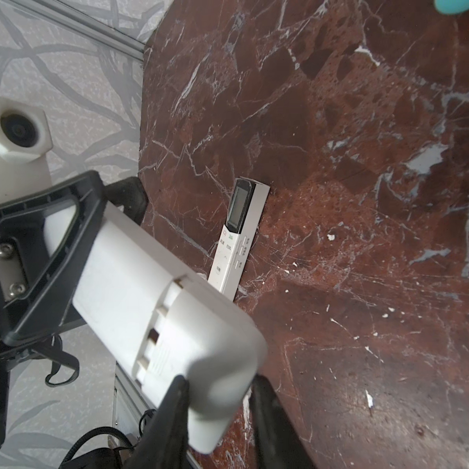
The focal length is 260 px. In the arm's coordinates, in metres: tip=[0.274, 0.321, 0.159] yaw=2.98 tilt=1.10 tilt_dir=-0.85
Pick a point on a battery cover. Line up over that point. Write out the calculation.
Battery cover: at (200, 324)
Going straight down, the gripper lands at: (213, 387)
Gap right in the image ≈ 0.001 m
Gap up in the image ≈ 0.020 m
Image right, in the arm's axes = (cos(yaw), sin(yaw)) = (cos(2.98), sin(2.98)) = (-0.987, 0.161)
Image up, in the arm's axes = (-sin(yaw), cos(yaw)) = (-0.161, -0.987)
Move = gap right × image right + gap up × image up = 0.001 × (-0.987, 0.161) + 0.020 × (-0.161, -0.987) = (-0.004, -0.020) m
Target = tip + move = (0.274, 0.321) + (-0.004, -0.020) = (0.270, 0.301) m
Distance to move = √((-0.004)² + (-0.020)²) = 0.02040 m
Lined up before moving (within 0.02 m)? 0.02040 ≥ 0.02, so no
